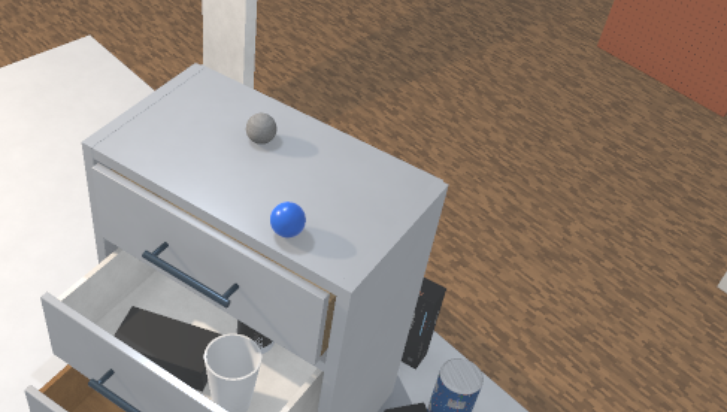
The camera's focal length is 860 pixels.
Operator: Need depth of the spot at (466,260) from the camera. Answer in centimetres. Reply in plain English.
Robot: 253.3 centimeters from the camera.
Operator: I'd like the distance from the camera to the can at (454,396). Answer in centimetres. Reply in plain English.
Robot: Somewhere near 129.2 centimeters.
Operator: Estimate the camera's range to the spot at (450,396). Answer in centimetres. Reply in plain English.
Robot: Estimated at 129.7 centimeters.
Operator: From where this photo was taken, how far away is the ball at (287,220)? Answer in centimetres. Reply in plain English.
Robot: The camera is 96.8 centimeters from the ball at (287,220).
Operator: Determine whether the spot at (264,248) is positioned at a distance of less than 70 centimeters from the camera. Answer yes or no.
Robot: no
Operator: Compare the spot at (436,409) with the spot at (391,232): which one is closer to the camera? Reply in plain English.
Robot: The closer one is the spot at (391,232).
